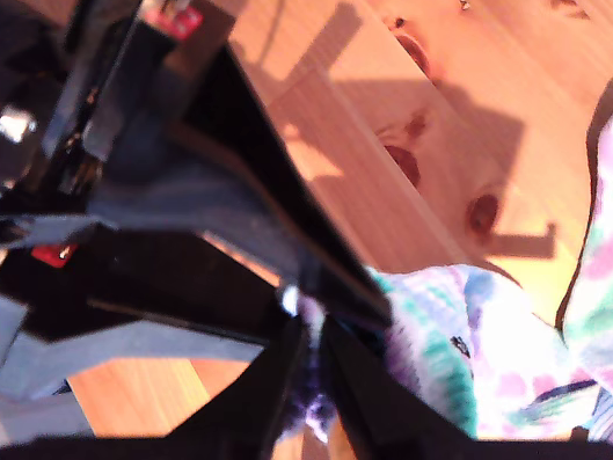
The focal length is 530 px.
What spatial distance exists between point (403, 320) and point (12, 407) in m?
0.368

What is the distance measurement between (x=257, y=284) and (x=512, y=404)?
0.692 ft

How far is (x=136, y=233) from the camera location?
0.481 feet

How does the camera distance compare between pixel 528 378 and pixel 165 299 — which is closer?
pixel 165 299

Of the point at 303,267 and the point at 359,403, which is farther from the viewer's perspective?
the point at 303,267

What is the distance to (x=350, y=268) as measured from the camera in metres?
0.134

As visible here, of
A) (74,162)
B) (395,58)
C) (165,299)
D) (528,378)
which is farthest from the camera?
(395,58)

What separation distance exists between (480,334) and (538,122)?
13.0cm

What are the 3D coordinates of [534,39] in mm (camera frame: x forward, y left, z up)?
(317, -137, 115)

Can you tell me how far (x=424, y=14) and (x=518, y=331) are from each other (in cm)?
20.3

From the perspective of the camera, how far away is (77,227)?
113mm

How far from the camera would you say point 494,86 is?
1.054ft

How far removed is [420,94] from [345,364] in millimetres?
263

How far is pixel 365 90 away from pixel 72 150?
263mm

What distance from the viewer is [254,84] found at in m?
0.361

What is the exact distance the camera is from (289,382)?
97 mm

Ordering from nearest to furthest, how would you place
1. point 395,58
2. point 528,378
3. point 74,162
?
point 74,162 → point 528,378 → point 395,58

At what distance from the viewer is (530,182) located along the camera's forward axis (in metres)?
0.312

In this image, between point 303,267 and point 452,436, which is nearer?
point 452,436

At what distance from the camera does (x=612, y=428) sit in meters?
0.291

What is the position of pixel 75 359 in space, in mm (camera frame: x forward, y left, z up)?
(123, 53, -30)

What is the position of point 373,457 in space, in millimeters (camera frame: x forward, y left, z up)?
(74, -9, -32)

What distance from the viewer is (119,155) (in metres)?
0.091
